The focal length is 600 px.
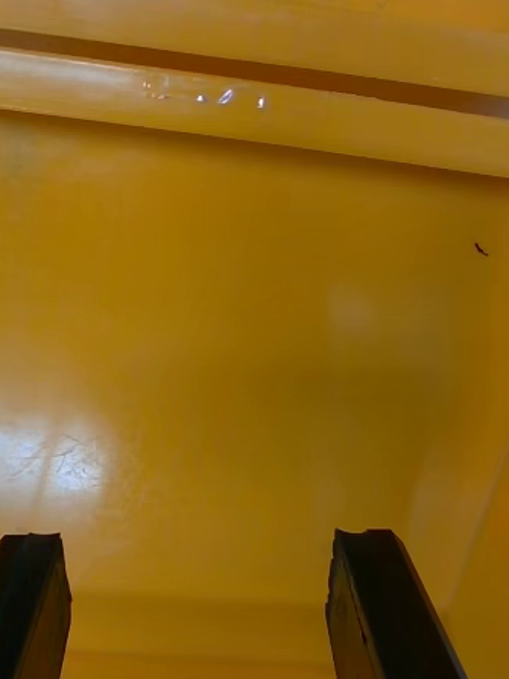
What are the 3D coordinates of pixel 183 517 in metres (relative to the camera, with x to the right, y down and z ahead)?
(-0.033, 0.080, 0.282)

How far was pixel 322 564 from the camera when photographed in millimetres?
304

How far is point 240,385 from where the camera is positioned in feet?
0.836

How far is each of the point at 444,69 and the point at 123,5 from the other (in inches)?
3.24

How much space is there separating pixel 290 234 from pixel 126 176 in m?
0.066

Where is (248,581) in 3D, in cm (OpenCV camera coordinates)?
(-0.4, 11.6, 30.3)

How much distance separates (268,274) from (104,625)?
0.647 ft

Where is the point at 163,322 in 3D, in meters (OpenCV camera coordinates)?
(-0.037, -0.007, 0.238)

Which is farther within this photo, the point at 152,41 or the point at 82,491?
the point at 82,491

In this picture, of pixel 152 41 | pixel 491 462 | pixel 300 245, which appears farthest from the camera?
pixel 491 462

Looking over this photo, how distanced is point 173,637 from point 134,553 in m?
0.057

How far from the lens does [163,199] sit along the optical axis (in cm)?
21.6

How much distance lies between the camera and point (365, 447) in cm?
27.7

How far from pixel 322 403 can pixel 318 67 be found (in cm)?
15.2

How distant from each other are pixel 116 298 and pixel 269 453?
98 millimetres

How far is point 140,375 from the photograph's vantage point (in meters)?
0.247

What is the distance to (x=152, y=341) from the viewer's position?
241 mm

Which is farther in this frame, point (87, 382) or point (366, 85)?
point (87, 382)

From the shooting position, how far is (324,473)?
0.280m

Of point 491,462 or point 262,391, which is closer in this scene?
point 262,391

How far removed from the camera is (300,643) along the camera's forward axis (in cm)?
32.5

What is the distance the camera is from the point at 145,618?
1.004 ft

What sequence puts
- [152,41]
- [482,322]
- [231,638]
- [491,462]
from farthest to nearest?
1. [231,638]
2. [491,462]
3. [482,322]
4. [152,41]
